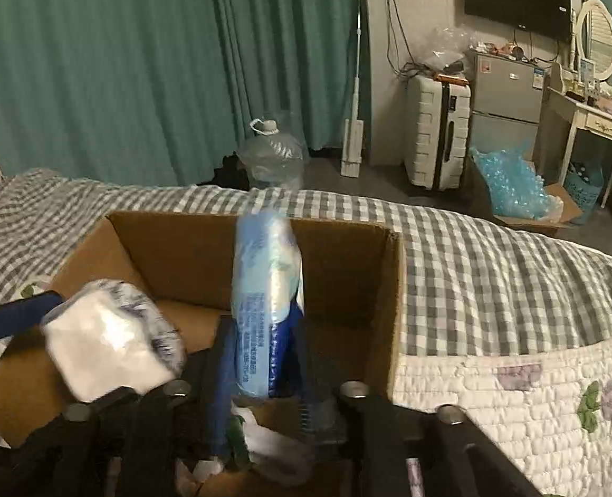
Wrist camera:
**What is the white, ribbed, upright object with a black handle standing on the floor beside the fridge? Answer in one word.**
Suitcase

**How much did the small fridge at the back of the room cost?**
I can't tell from the photo what the fridge cost.

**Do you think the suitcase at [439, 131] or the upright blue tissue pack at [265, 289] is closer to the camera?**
upright blue tissue pack

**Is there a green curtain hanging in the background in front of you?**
Yes, a green curtain hangs at the back of the room on the left.

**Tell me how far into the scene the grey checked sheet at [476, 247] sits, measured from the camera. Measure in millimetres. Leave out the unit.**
310

